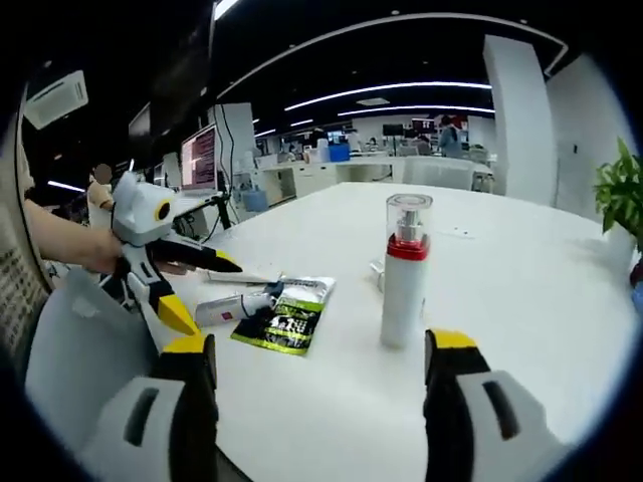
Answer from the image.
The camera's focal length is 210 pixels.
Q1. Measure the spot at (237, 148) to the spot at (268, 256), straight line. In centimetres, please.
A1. The distance from the spot at (237, 148) to the spot at (268, 256) is 462.7 centimetres.

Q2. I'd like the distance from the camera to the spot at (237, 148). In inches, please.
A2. In camera coordinates, the spot at (237, 148) has a depth of 165.0 inches.

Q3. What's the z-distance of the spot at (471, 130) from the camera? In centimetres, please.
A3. The camera is separated from the spot at (471, 130) by 380.9 centimetres.

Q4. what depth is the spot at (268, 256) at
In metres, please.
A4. In camera coordinates, the spot at (268, 256) has a depth of 0.467 metres.

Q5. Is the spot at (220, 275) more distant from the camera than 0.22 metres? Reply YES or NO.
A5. YES

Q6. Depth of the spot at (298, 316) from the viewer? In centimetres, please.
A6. The spot at (298, 316) lies at roughly 28.0 centimetres from the camera.

